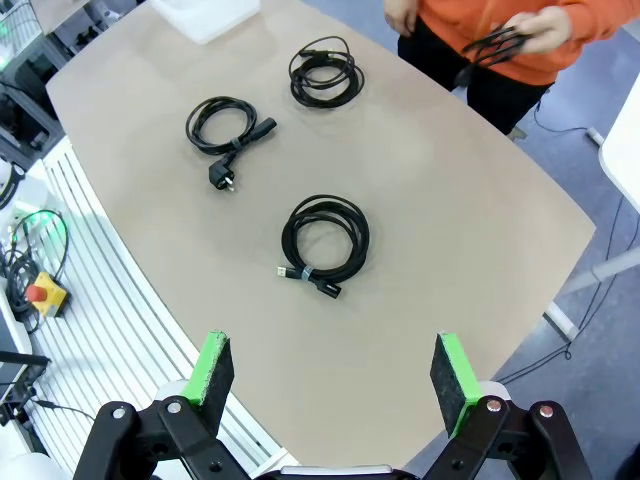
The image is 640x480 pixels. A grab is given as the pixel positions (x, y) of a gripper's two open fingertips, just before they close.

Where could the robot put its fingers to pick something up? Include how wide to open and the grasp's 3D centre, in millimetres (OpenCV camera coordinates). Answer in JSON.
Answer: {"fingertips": [[342, 240], [375, 232]], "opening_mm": 49, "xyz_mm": [53, -16, 523]}

